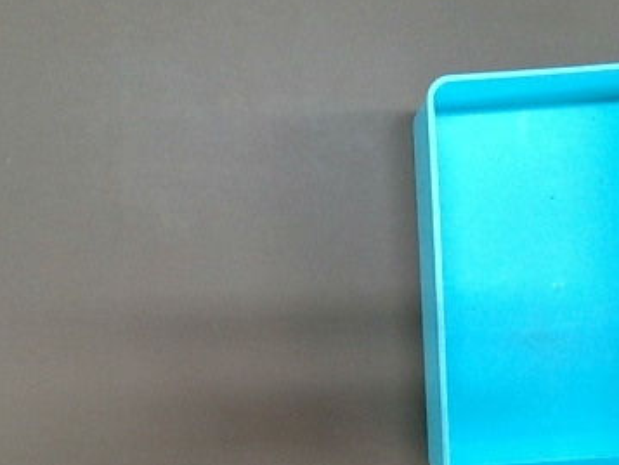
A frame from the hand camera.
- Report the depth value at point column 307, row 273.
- 55.5 cm
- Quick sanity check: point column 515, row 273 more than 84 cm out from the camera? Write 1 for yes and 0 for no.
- 0
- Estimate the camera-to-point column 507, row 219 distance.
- 55.7 cm
